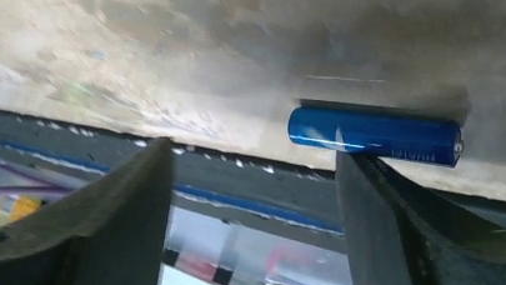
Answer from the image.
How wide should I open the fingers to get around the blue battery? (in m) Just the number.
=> 0.010
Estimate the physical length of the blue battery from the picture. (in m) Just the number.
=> 0.045
